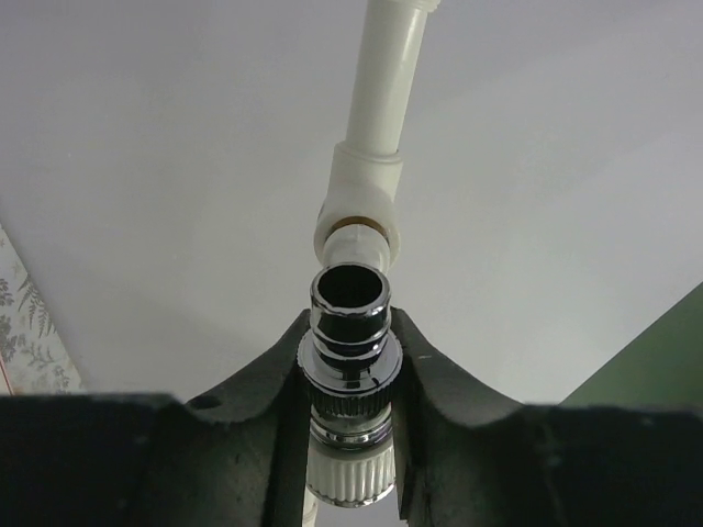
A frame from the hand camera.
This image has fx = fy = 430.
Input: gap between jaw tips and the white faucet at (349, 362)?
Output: 0.049 m in a straight line.
